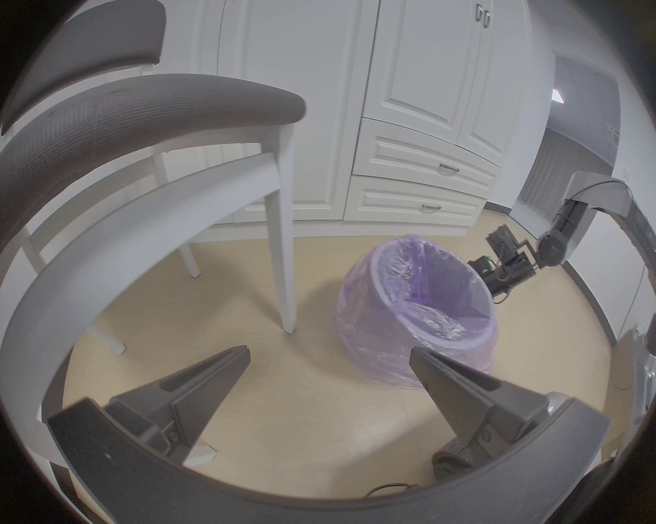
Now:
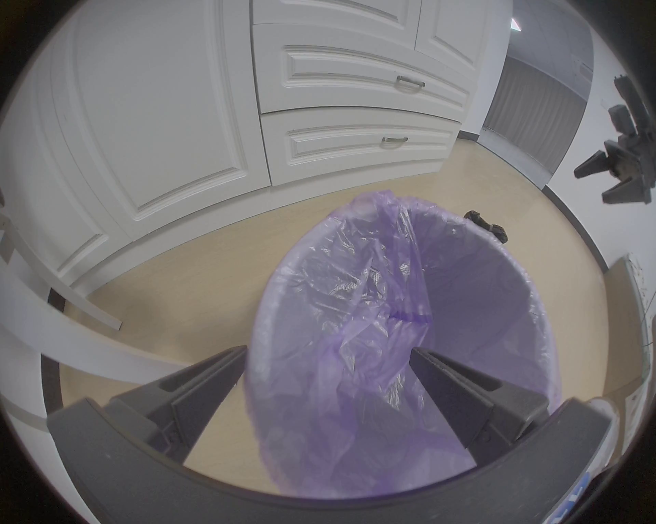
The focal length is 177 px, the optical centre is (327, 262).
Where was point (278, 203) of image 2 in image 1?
[342, 233]
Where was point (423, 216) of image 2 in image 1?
[429, 247]
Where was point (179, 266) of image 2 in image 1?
[262, 252]
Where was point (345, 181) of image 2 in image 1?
[390, 229]
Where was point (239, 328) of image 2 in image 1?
[304, 300]
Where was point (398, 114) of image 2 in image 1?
[436, 189]
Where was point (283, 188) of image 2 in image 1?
[349, 223]
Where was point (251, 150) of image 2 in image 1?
[339, 194]
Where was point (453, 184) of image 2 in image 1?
[474, 247]
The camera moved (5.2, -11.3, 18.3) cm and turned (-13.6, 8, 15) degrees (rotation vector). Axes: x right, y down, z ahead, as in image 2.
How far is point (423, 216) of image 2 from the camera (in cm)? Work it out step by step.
In image 1: (429, 247)
Lens distortion: too large to triangulate
Estimated depth ~ 14.7 cm
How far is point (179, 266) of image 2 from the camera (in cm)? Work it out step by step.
In image 1: (262, 252)
Lens distortion: too large to triangulate
Estimated depth ~ 37.7 cm
